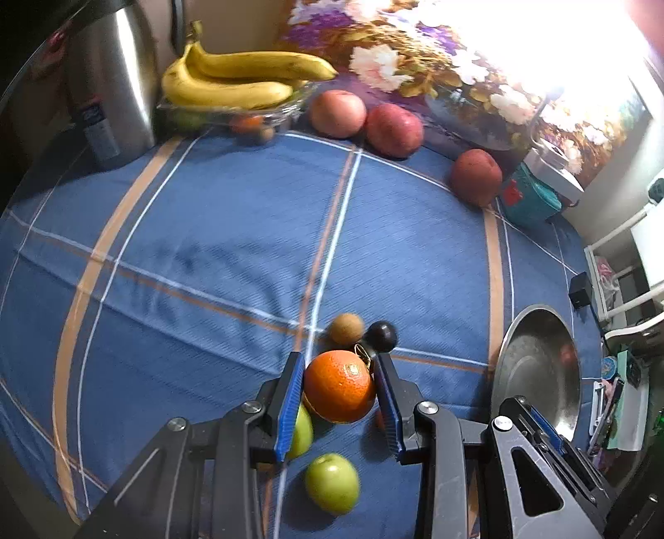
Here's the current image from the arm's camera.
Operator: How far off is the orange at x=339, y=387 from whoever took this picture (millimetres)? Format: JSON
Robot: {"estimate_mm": 98}
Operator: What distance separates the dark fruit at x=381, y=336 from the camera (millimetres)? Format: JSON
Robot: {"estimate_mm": 195}
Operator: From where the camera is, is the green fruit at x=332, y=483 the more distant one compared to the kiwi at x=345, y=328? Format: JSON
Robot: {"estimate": false}
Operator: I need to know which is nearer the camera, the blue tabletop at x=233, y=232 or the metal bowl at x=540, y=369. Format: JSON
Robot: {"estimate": "blue tabletop"}
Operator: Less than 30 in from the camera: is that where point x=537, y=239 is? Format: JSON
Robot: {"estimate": true}
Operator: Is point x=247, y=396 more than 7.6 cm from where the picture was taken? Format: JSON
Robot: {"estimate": true}
